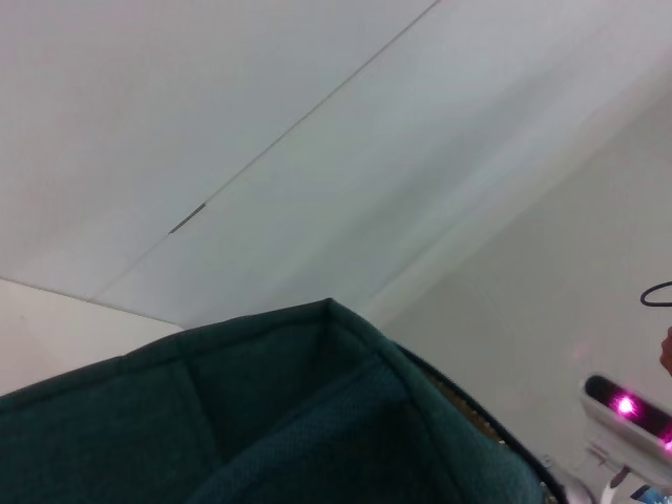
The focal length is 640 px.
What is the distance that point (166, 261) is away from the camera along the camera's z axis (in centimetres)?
65.2

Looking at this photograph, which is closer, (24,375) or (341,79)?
(24,375)

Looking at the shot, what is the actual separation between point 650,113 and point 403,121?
119.5 centimetres

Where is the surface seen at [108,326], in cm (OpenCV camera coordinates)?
(-21.4, 6.9, 62.4)

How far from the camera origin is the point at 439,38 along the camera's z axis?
2.132ft

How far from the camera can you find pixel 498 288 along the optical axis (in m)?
1.68

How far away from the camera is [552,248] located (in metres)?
1.68

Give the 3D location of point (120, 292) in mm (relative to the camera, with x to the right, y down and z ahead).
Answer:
(-209, 37, 643)

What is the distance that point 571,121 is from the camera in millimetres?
1247

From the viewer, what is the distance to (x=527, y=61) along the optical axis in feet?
2.80

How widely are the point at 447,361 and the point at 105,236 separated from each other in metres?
1.27

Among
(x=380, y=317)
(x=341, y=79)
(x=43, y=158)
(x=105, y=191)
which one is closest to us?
(x=43, y=158)

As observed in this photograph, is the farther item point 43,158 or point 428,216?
point 428,216

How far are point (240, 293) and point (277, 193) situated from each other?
0.680 feet

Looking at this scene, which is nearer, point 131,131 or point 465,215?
point 131,131

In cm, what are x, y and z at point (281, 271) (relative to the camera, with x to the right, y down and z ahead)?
(-6.5, 2.2, 88.1)

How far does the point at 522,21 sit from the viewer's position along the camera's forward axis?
29.37 inches

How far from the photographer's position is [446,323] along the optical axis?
1.69 m

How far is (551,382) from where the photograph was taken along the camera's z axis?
5.388 ft

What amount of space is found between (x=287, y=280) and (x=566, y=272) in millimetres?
1002

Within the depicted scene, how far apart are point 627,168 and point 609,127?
0.17 meters

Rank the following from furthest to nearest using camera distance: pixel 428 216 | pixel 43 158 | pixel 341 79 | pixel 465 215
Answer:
pixel 465 215, pixel 428 216, pixel 341 79, pixel 43 158

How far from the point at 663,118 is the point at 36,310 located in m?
1.62
